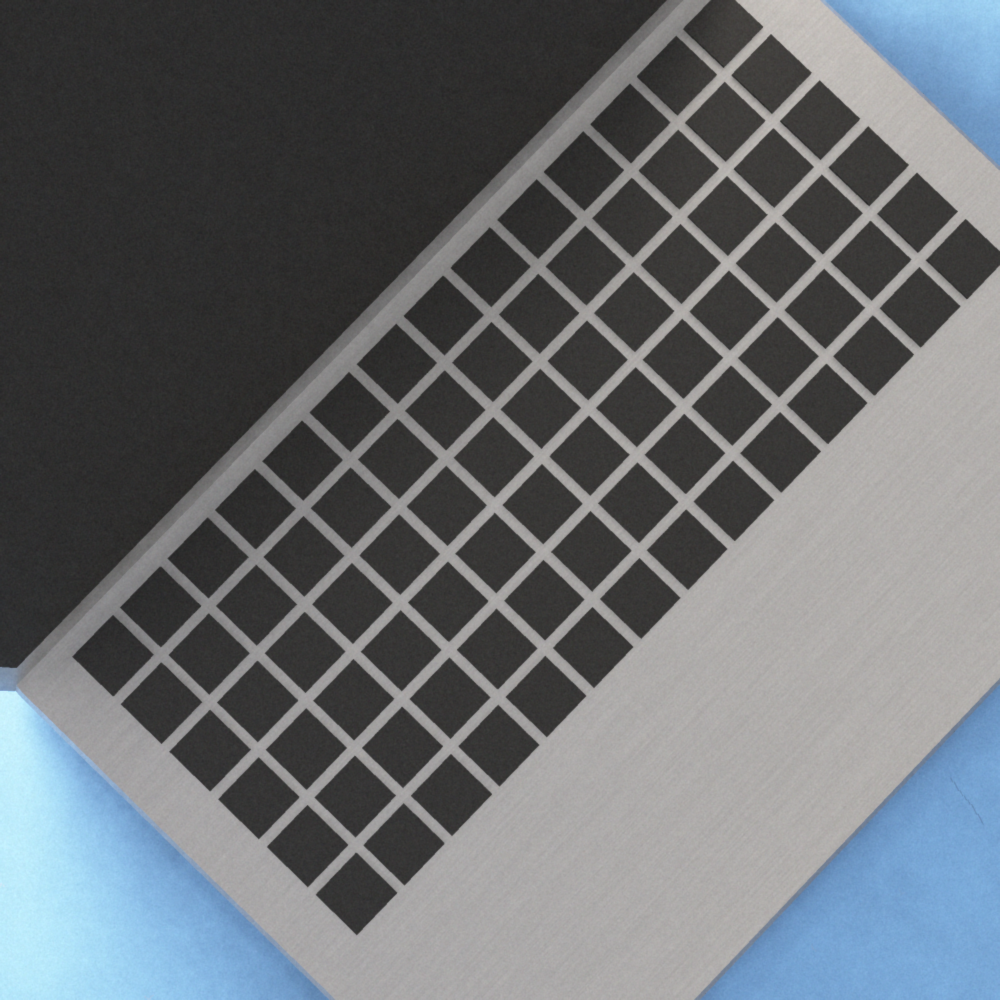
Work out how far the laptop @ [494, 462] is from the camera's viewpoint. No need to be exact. 322 mm
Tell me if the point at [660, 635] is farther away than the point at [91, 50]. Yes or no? Yes
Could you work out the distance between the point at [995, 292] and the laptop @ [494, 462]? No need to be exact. 150 mm
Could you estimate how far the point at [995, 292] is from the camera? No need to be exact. 325 mm
